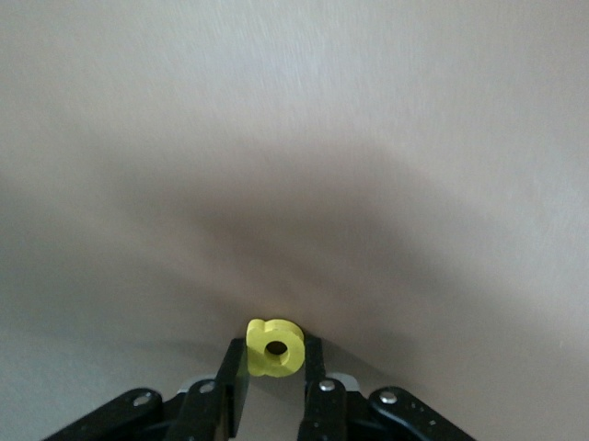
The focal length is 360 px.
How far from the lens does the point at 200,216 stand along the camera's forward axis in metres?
0.14

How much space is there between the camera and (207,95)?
0.13 metres

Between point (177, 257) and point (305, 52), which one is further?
point (177, 257)

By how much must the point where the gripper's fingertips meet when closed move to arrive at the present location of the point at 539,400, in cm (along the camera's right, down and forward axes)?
(12.4, 2.0, 0.2)

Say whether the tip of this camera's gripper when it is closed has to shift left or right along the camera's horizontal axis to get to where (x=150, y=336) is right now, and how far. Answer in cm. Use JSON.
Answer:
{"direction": "left", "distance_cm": 5.4}

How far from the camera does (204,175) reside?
13.5 cm

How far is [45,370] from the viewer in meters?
0.16

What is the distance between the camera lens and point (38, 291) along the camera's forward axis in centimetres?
14.9

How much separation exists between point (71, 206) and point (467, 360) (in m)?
0.18

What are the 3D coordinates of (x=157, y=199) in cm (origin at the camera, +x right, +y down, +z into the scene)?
(-5.4, -1.0, 13.8)

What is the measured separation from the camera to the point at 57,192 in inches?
5.38

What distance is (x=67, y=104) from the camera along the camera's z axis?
0.13m

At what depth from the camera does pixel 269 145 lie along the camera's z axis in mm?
132

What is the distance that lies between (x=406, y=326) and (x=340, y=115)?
9.3cm

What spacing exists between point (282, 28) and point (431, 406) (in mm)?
173

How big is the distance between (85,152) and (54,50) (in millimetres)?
35

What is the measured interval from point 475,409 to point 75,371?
18.6 cm

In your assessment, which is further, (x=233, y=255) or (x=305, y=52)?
(x=233, y=255)

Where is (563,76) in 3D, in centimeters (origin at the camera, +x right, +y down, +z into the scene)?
(9.4, -5.3, 12.5)

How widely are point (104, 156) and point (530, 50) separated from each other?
0.517ft

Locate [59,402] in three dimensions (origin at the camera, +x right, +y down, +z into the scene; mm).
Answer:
(-111, 83, 165)

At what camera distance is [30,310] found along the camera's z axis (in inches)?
5.94

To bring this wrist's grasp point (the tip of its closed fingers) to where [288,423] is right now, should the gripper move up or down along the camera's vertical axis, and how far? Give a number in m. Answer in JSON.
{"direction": "down", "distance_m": 0.033}

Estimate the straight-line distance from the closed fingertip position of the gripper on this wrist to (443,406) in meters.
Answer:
0.08
